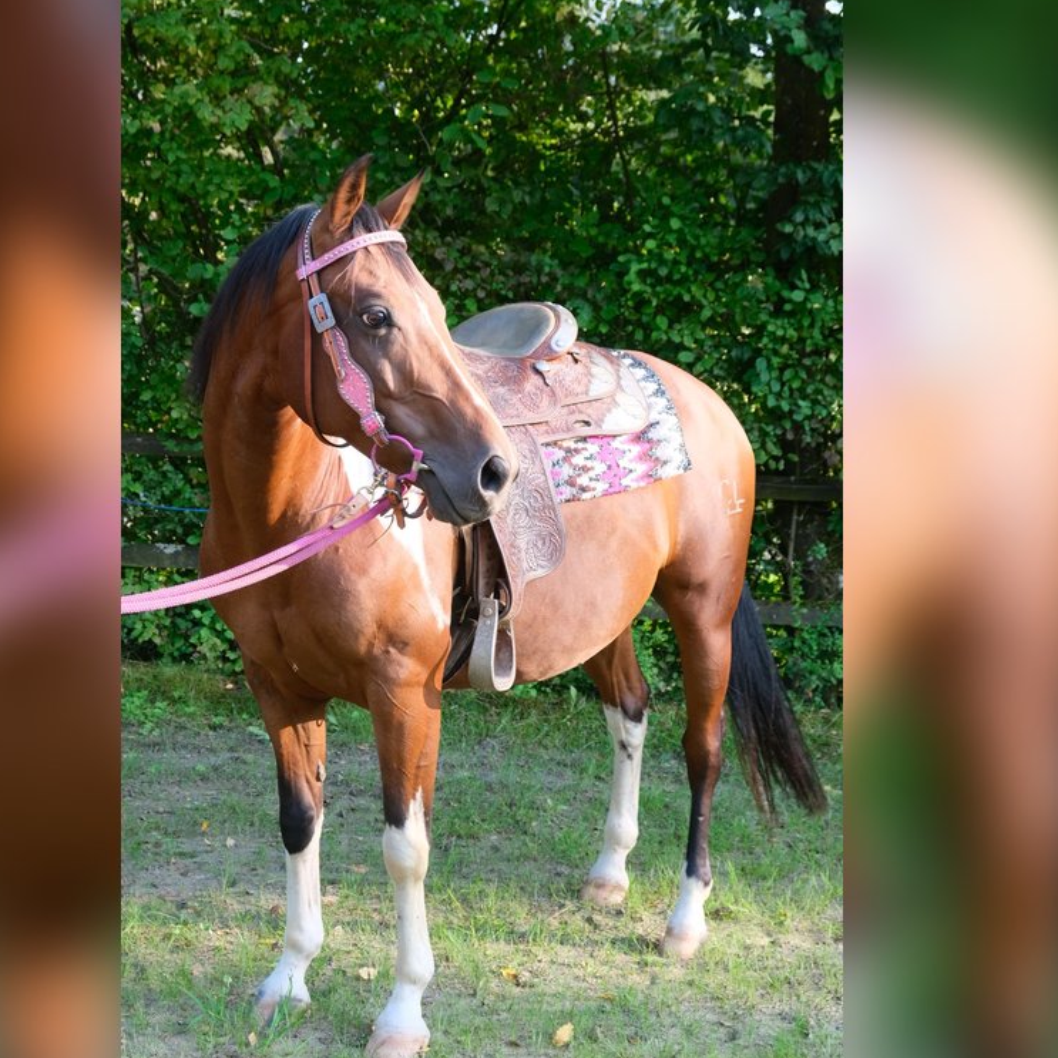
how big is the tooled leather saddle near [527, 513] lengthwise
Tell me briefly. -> Estimated 0.9 metres.
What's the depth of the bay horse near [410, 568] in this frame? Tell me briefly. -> 3.7 metres or so.
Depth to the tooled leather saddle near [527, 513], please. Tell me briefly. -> That's 4.0 metres.
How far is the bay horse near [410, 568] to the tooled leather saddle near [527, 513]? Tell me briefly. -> It comes to 0.4 metres.
